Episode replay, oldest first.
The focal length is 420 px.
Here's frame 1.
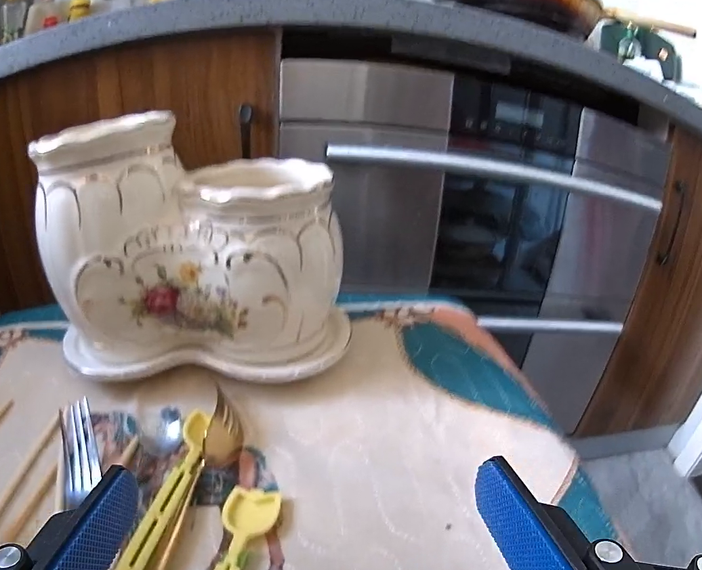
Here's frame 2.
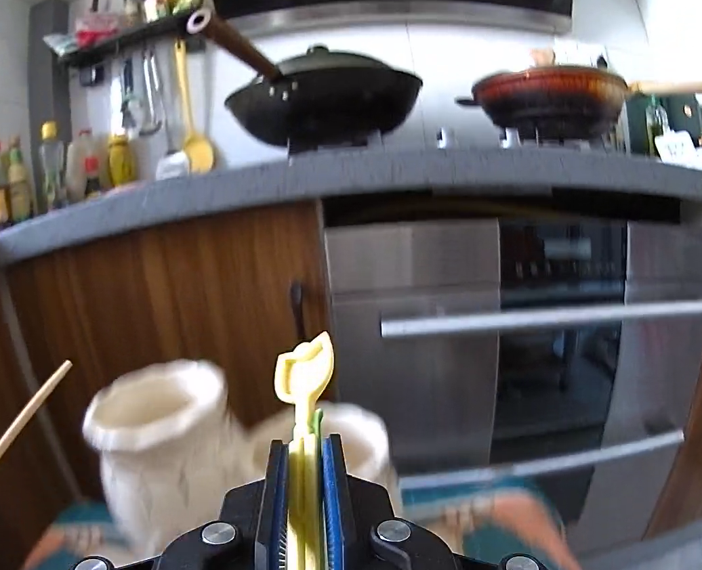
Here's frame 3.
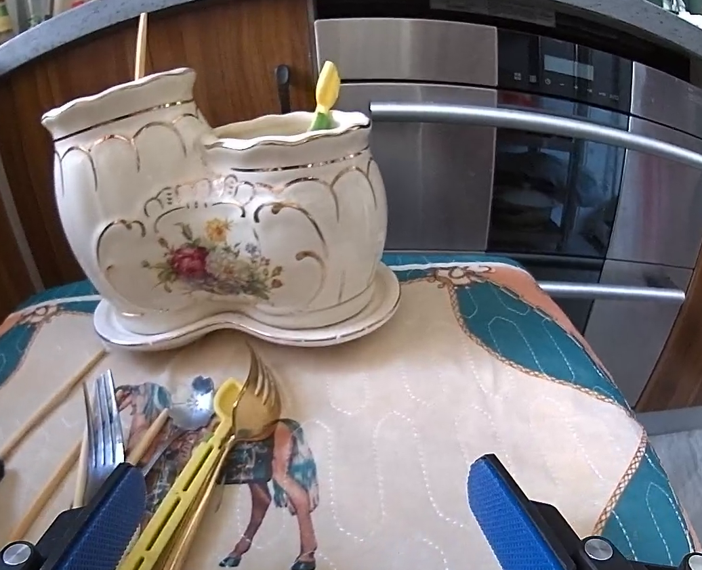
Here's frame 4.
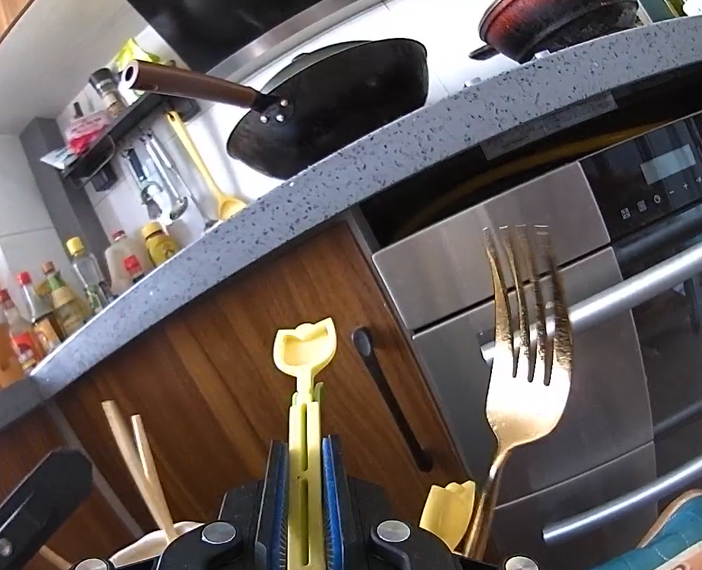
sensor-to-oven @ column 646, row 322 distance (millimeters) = 309
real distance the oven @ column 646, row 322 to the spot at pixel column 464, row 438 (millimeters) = 204
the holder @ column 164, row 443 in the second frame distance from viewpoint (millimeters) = 166
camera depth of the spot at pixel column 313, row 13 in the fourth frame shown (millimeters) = 770
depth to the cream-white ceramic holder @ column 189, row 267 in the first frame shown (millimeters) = 188
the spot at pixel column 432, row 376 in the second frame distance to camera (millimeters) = 486
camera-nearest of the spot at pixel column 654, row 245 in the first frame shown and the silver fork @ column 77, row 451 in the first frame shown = silver fork @ column 77, row 451 in the first frame shown
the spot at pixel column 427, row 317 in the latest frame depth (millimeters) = 343
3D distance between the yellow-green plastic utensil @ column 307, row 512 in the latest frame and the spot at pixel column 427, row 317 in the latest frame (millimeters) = 258
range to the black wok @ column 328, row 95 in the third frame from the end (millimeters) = 590
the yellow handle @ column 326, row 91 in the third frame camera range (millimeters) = 208
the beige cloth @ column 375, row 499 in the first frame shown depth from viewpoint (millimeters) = 166
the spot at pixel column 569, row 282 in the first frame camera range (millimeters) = 576
